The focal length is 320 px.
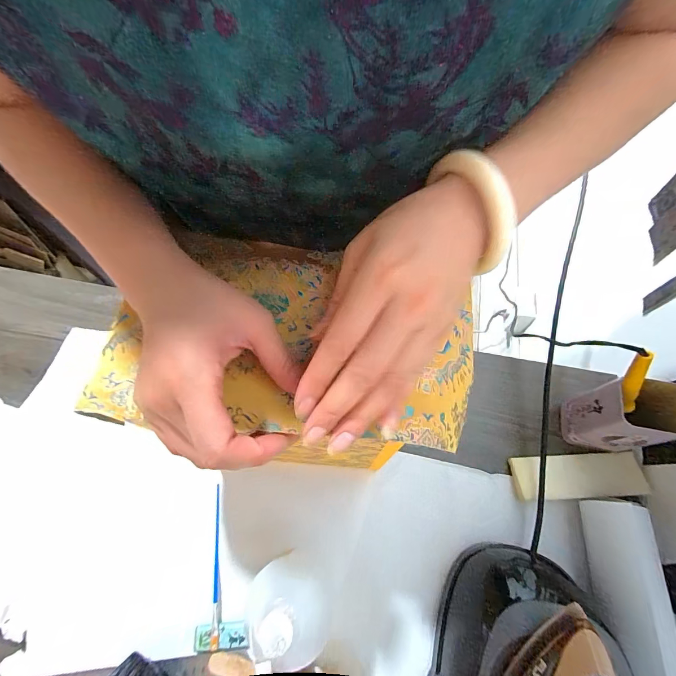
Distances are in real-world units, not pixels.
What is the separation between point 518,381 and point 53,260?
4.949ft

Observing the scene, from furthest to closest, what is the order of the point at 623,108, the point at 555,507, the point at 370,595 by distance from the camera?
the point at 555,507 → the point at 370,595 → the point at 623,108

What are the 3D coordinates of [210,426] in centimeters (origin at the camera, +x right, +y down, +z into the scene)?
(-6.3, 4.4, 15.9)

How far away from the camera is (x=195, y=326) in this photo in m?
0.175

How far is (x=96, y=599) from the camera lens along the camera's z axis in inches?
15.59

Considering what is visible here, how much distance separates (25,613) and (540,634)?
534mm

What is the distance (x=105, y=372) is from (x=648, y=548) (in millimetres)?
524

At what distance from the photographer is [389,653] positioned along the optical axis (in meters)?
0.345

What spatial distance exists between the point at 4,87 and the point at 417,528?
55.6cm

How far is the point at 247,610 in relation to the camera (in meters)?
0.272

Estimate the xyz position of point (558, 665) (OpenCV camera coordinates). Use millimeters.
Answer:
(169, 251, 248)

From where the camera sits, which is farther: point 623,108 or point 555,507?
point 555,507

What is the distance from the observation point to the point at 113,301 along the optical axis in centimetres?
56.2

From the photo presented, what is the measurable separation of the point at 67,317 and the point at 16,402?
195mm

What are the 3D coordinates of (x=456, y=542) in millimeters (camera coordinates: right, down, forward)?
(141, 243, 385)

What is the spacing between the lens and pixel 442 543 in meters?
0.387

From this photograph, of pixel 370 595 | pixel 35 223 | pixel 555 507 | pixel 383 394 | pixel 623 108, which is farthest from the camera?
pixel 35 223

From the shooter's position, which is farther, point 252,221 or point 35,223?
point 35,223

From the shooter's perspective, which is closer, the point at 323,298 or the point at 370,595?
the point at 323,298

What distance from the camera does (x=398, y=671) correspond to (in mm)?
342

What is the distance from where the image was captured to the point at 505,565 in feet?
1.156

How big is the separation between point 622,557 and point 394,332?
0.390 m

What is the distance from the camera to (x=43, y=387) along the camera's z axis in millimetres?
502
